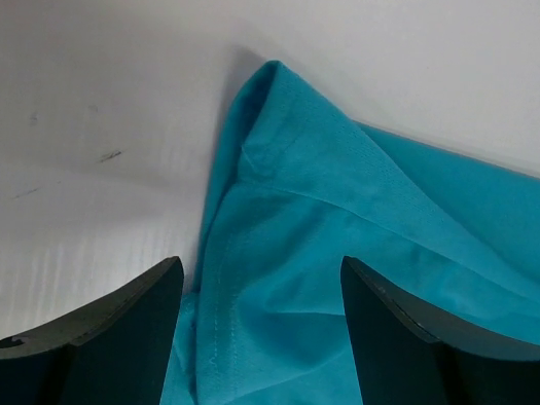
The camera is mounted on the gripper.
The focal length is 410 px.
Give the 3D distance separating point column 493, row 325 and point column 117, row 166. Tell me briefly.
About 25.6 cm.
Which is nearest the camera out of point column 524, row 60 and point column 117, row 166? Answer in a sentence.
Point column 117, row 166 is closer.
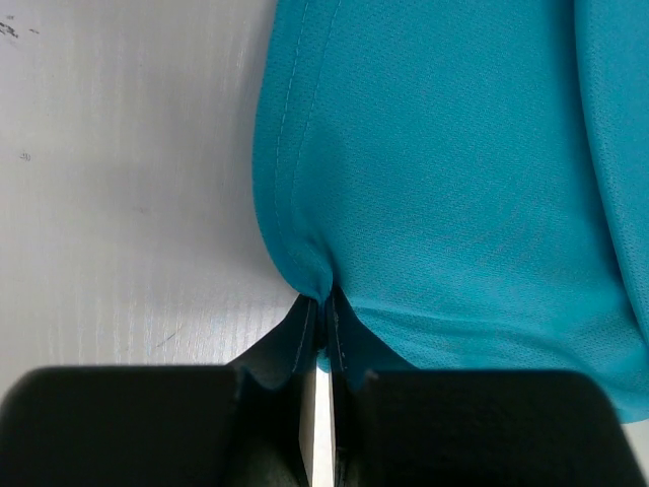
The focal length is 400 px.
Give the 3D distance separating point column 378, row 253 and point column 451, row 75. Tell me briefly.
About 6.1 cm.
